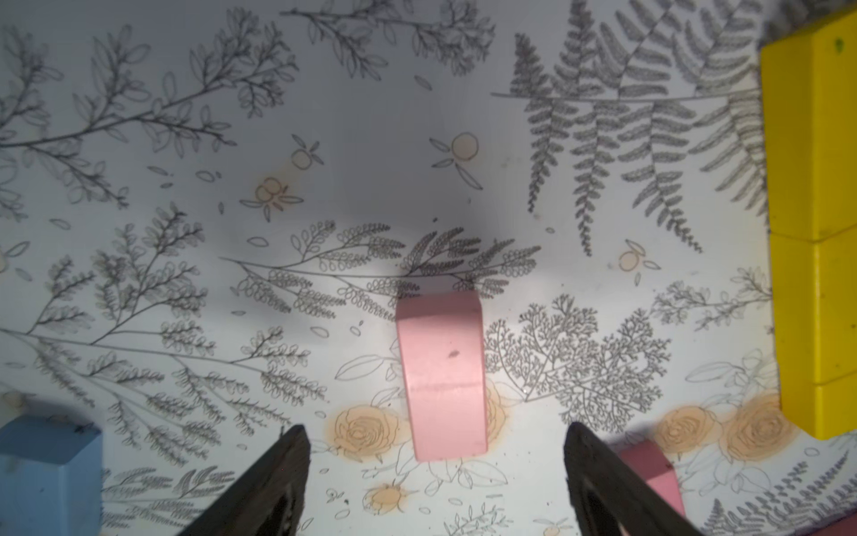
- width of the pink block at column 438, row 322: 0.028 m
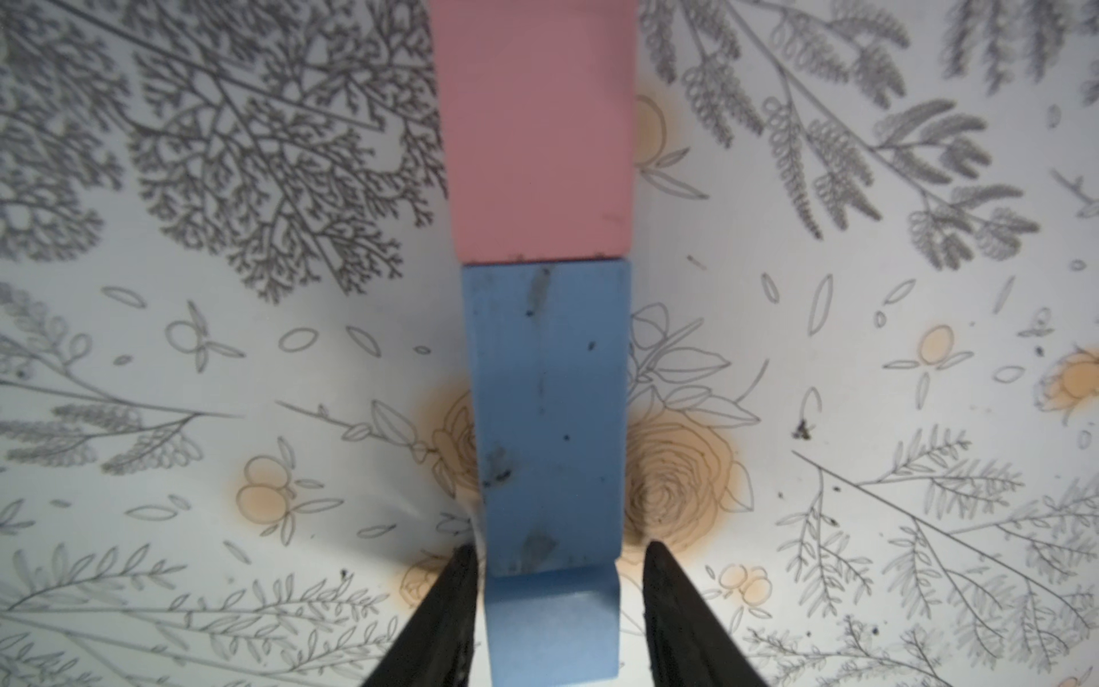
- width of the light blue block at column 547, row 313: 0.027 m
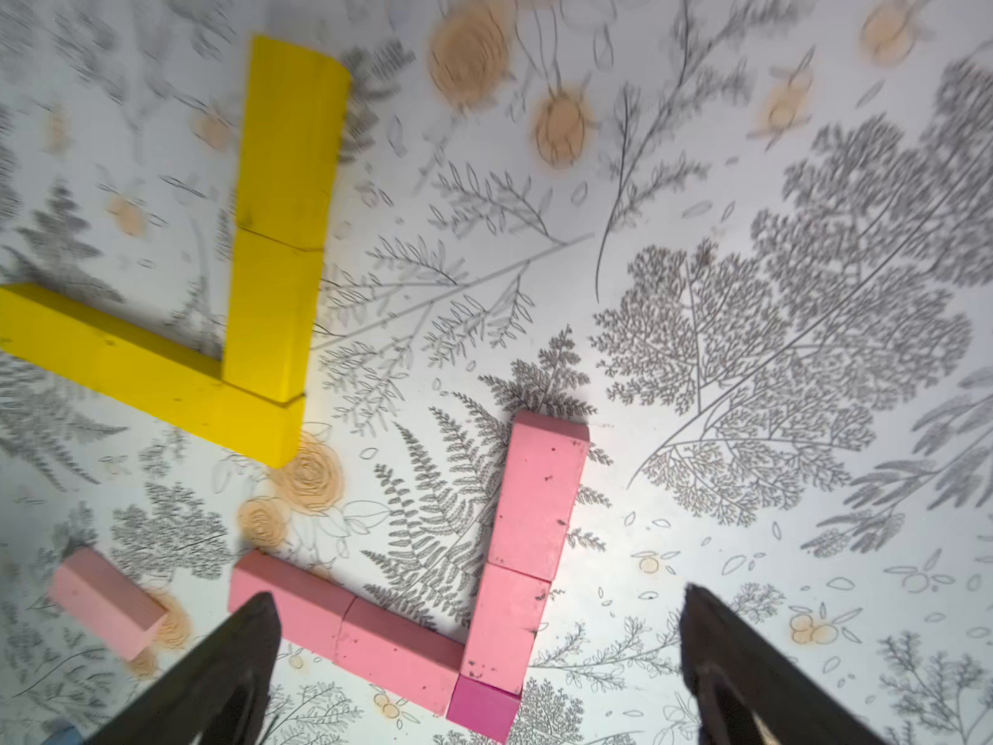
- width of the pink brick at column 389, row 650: 0.034 m
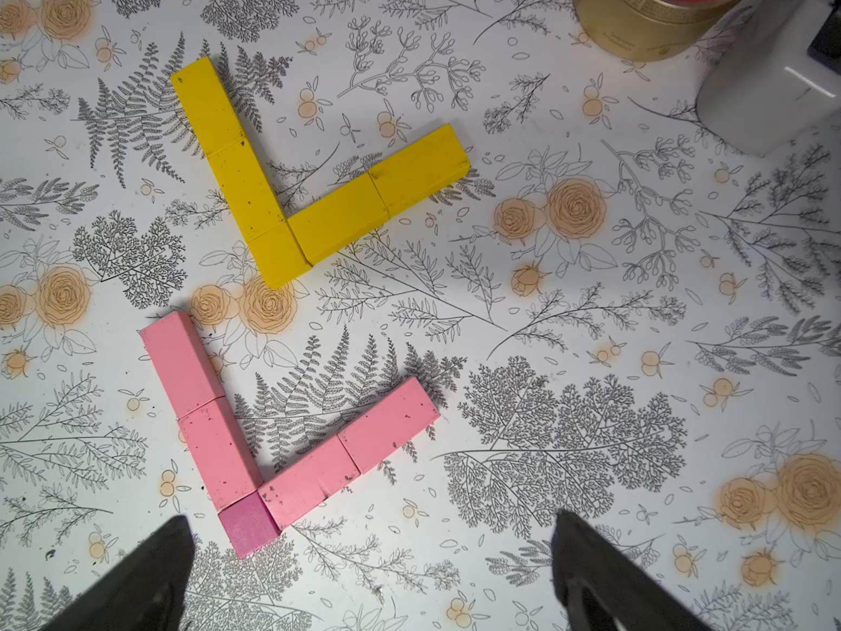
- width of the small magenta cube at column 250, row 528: 0.030 m
